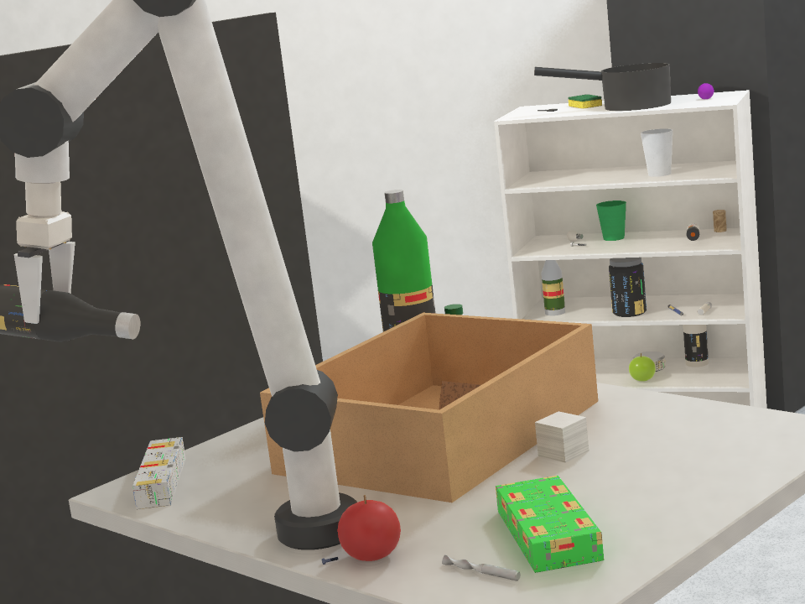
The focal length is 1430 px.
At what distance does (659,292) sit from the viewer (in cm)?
384.9

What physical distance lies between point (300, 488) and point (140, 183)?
2.594ft

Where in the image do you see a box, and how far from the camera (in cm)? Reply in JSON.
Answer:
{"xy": [549, 523], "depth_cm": 162.4}

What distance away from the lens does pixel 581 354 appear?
2.069 meters

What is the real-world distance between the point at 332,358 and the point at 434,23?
262.6 centimetres

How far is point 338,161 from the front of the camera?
474.9cm

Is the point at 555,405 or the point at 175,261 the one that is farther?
the point at 175,261

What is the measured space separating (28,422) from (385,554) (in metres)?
0.794

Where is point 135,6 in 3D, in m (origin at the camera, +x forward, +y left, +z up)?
(1.581, 0.296, 0.327)

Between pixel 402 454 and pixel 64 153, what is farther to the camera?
pixel 402 454

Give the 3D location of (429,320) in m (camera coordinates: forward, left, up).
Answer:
(2.247, -0.043, -0.028)

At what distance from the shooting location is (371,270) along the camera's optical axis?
481.7 cm

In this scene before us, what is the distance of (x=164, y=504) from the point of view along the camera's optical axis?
1911 mm

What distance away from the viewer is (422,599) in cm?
155.6

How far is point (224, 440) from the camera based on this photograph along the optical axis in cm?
214.3

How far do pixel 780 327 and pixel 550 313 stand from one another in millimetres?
616

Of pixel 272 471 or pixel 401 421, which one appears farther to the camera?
pixel 272 471

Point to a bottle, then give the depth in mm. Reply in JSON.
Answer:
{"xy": [63, 318], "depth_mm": 1675}

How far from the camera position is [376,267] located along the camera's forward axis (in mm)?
2270
